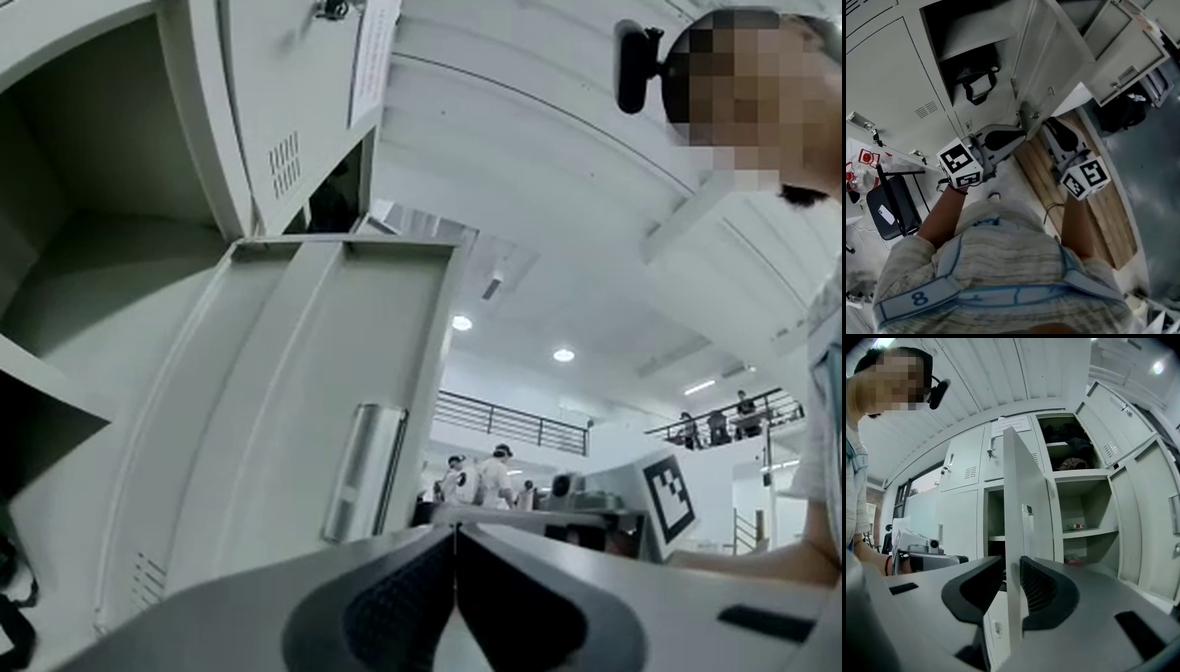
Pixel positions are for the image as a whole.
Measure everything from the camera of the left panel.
nearer the camera? the spot at <601, 492> or the spot at <688, 304>
=> The closer one is the spot at <601, 492>.
How far from the spot at <569, 225> is the spot at <488, 362>?
=> About 5.16 metres apart.
Quick one: the spot at <325, 174> or the spot at <685, 394>, which is farther out from the camera?
=> I think the spot at <685, 394>.
